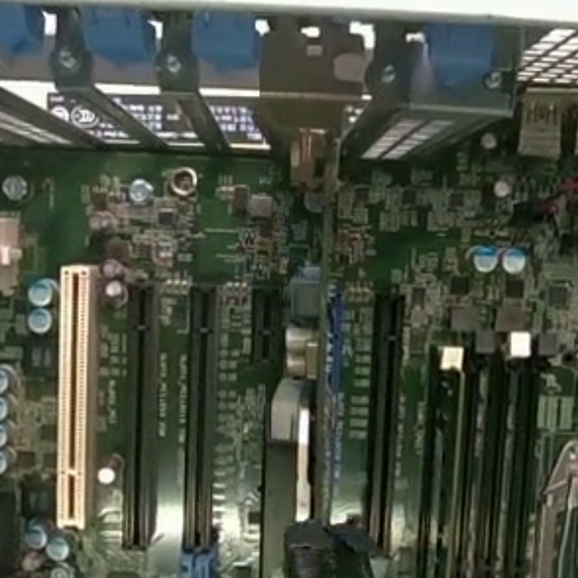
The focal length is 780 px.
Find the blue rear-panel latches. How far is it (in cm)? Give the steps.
Position in the image: (115, 36)
Edges: (85, 35), (154, 35)
Apparent size = 154 − 85 = 69 px
Real size ≈ 1.2 cm
Depth = focal length × real size ÷ apparent size = 780 × 1.2 ÷ 69 = 13.6 cm
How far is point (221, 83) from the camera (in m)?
0.149
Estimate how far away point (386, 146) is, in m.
0.214
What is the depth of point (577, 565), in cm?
26.8
